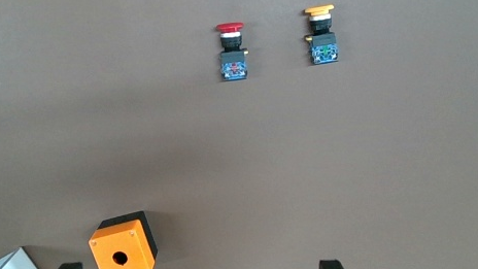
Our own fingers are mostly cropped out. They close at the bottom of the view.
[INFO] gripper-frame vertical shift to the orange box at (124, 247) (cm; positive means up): -16.6
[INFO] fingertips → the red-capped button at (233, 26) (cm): 41.8
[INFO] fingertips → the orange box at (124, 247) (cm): 44.9
